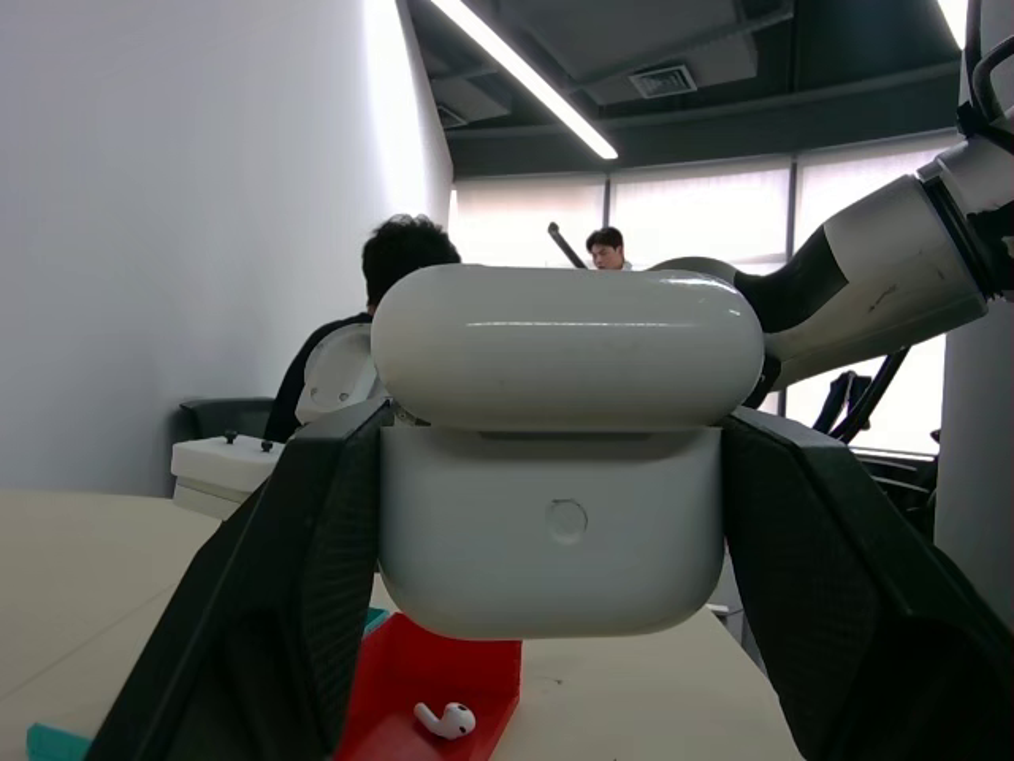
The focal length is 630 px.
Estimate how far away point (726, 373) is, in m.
0.08
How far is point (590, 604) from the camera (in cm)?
8.4
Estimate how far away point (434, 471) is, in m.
0.09
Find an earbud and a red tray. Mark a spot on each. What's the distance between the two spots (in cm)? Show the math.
Earbud: pixel (455, 722), depth ~ 32.4 cm
Red tray: pixel (487, 688), depth ~ 34.6 cm
Gap in the image plane ~ 1.7 cm
Depth gap = 34.6 - 32.4 = 2.2 cm
Distance = sqrt(gap in the image plane**2 + depth gap**2) = sqrt(1.7**2 + 2.2**2) = 2.8 cm
